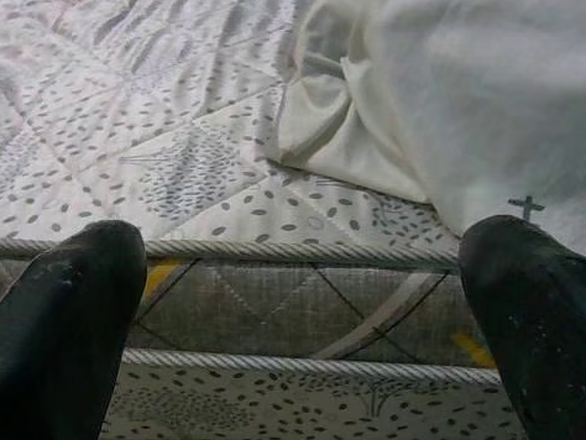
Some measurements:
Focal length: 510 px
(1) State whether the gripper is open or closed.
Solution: Open
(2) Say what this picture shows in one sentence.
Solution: Two dark gripper fingers are spread apart in front of the corded edge of a patterned, quilted mattress, with a plain off-white cloth item lying on top at the right.
(3) Camera distance of the spot at <517, 78>?
Solution: It's 0.250m away.
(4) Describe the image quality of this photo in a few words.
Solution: Slightly soft and grainy, dimly lit
(5) Could you tell me how far apart point <565, 43> and the spot at <517, 78> really are?
Solution: About 0.024m.
